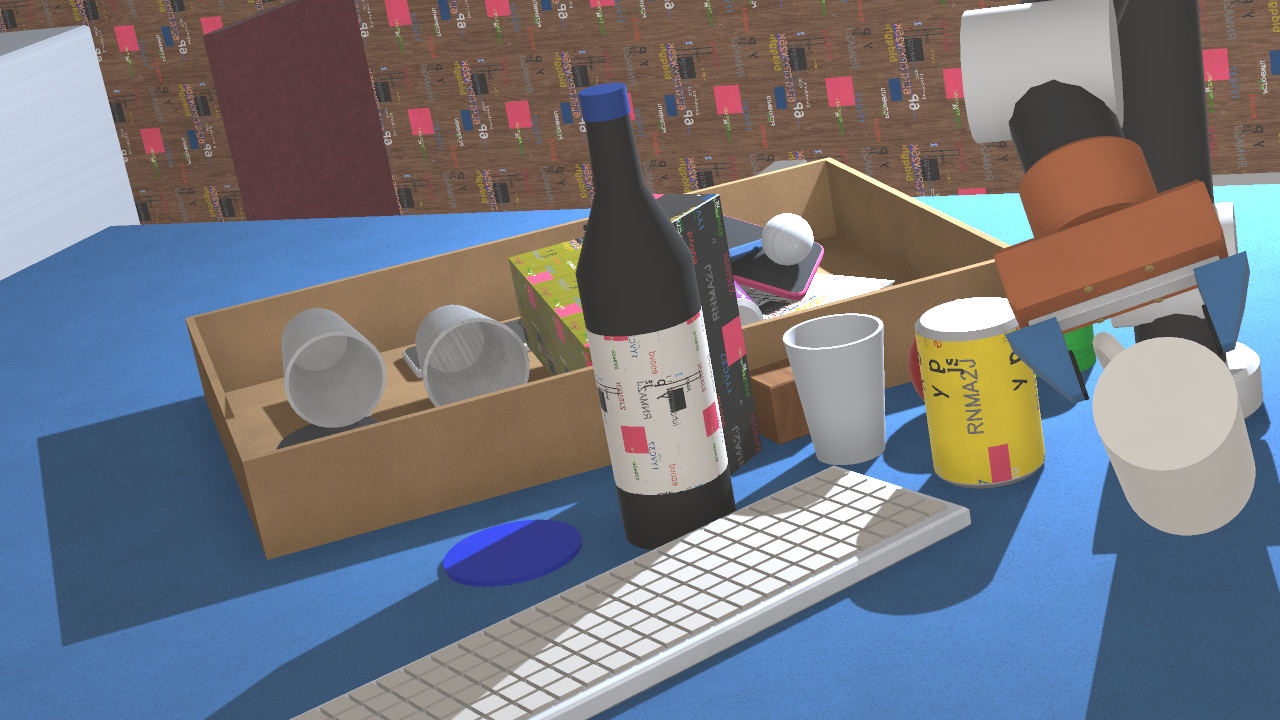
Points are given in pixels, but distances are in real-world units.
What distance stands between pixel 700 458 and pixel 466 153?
430.2 cm

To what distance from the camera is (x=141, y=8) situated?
19.332 feet

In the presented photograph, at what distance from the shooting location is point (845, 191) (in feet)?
6.464

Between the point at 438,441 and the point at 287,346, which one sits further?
the point at 287,346

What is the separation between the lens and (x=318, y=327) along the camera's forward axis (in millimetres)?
1642

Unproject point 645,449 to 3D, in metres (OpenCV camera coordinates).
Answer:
(0.004, 0.058, 1.405)

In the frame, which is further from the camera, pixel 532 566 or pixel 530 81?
pixel 530 81

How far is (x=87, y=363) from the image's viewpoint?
6.762ft

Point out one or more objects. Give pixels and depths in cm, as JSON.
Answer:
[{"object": "cup", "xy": [330, 369], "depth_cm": 171.7}, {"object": "bottle", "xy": [647, 342], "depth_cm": 137.9}]

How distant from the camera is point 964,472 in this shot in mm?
1430

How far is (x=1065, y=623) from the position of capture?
123.8 centimetres

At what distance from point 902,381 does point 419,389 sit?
41.8cm

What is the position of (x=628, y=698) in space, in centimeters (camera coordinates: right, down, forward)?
(-0.7, 19.3, 124.2)

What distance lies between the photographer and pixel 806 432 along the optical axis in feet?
5.159

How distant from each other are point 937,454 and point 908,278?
1.447 feet

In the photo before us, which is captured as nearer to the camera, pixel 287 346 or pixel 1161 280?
pixel 1161 280

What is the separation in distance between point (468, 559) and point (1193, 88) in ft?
1.883

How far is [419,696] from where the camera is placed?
125.3 cm
